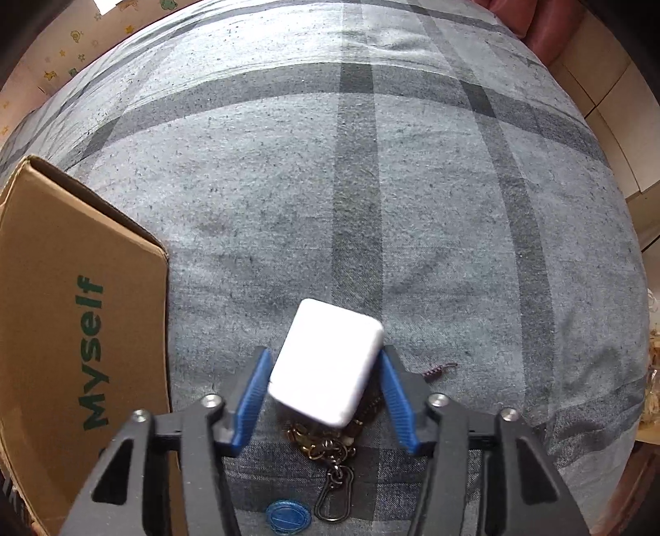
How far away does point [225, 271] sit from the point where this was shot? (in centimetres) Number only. 14
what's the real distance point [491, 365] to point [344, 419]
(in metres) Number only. 0.09
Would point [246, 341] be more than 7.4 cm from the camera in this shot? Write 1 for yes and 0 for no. 1
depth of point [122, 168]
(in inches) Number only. 6
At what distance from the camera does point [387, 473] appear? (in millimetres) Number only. 109
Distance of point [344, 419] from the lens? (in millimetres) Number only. 97
